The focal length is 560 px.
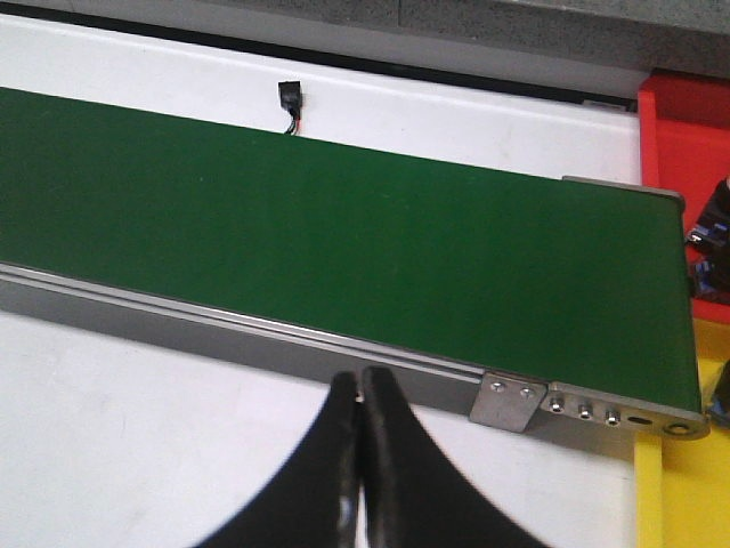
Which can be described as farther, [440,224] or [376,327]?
[440,224]

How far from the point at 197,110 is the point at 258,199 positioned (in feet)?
0.68

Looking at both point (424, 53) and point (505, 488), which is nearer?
point (505, 488)

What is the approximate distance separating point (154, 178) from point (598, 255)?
29.0 cm

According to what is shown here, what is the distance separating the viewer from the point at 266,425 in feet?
1.16

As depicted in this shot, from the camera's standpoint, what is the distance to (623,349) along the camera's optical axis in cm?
30.3

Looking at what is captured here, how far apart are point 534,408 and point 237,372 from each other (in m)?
0.19

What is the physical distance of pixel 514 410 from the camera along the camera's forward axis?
1.054 ft

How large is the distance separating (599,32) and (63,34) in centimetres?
52.9

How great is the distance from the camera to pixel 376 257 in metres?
0.34

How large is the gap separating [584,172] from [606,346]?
0.709ft

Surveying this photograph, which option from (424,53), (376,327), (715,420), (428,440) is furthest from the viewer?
(424,53)

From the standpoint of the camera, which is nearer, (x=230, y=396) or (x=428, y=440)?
(x=428, y=440)

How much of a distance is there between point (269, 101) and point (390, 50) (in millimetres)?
125

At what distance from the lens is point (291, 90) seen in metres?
0.52

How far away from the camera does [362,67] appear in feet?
1.84

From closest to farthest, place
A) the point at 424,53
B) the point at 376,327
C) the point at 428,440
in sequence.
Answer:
1. the point at 428,440
2. the point at 376,327
3. the point at 424,53

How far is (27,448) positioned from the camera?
346 mm

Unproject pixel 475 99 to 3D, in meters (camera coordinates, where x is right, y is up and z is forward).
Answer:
(0.107, 0.151, 0.531)

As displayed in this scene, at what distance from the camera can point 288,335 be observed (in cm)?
32.1

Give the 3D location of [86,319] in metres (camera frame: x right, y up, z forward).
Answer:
(-0.185, -0.039, 0.379)

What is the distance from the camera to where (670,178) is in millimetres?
469

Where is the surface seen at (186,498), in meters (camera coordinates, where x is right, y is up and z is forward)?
(-0.101, -0.137, 0.328)
